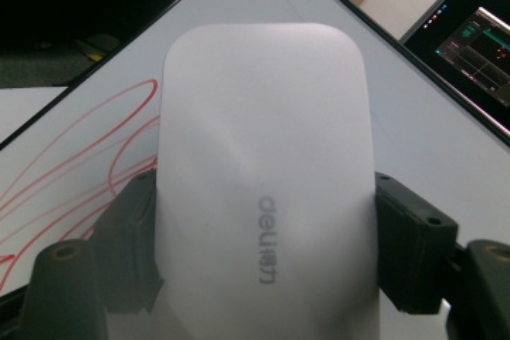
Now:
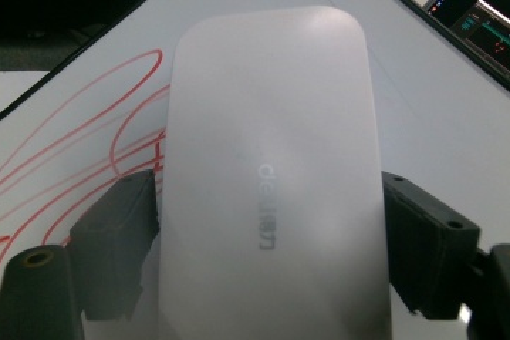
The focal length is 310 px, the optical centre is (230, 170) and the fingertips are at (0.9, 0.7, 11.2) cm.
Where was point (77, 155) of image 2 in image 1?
[78, 179]
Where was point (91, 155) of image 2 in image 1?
[91, 179]
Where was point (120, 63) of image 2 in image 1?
[118, 91]
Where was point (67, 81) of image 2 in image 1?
[68, 109]
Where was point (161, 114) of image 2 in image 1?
[154, 140]
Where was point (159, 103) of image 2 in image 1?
[153, 130]
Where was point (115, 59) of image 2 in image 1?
[114, 87]
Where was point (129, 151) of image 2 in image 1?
[126, 175]
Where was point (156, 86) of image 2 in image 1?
[151, 114]
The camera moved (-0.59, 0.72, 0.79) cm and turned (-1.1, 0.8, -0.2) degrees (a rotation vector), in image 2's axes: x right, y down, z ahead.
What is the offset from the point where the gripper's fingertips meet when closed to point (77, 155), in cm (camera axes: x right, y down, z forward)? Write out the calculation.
Match in image 1: (78, 179)
Lens distortion: small
Corrected for the turn = (78, 179) rotated by (1.1, -0.8, 0.2) degrees = (73, 173)
Parallax in y = 173 − 155 = 18 px
Pixels from centre = 173 − 170 = 3 px
Depth = (focal length × move down − pixels from centre × move ahead) ÷ parallax = (310 × 0.72 − 3 × 0.79) ÷ 18 = (223.2 − 2.37) ÷ 18 = 220.83 ÷ 18 = 12.3 cm
Right of the camera = (x − centre x) × depth ÷ focal length = (77 − 230) × 12.3 ÷ 310 = -6.1 cm
Down from the camera = (y − centre y) × depth ÷ focal length = (155 − 170) × 12.3 ÷ 310 = -0.6 cm
Offset = (right, down, depth) − fingertips = (-6.1, -0.6, 12.3) − (0.9, 0.7, 11.2) = (-7.0, -1.3, 1.1) cm
Is that point where the fingertips would close? no
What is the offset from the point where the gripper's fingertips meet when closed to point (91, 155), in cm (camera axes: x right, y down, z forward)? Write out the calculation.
Match in image 1: (91, 179)
Lens distortion: small
Corrected for the turn = (91, 179) rotated by (1.1, -0.8, 0.2) degrees = (86, 173)
Parallax in y = 173 − 155 = 18 px
Pixels from centre = 173 − 170 = 3 px
Depth = (focal length × move down − pixels from centre × move ahead) ÷ parallax = (310 × 0.72 − 3 × 0.79) ÷ 18 = (223.2 − 2.37) ÷ 18 = 220.83 ÷ 18 = 12.3 cm
Right of the camera = (x − centre x) × depth ÷ focal length = (91 − 230) × 12.3 ÷ 310 = -5.5 cm
Down from the camera = (y − centre y) × depth ÷ focal length = (155 − 170) × 12.3 ÷ 310 = -0.6 cm
Offset = (right, down, depth) − fingertips = (-5.5, -0.6, 12.3) − (0.9, 0.7, 11.2) = (-6.4, -1.3, 1.1) cm
Is that point where the fingertips would close? no
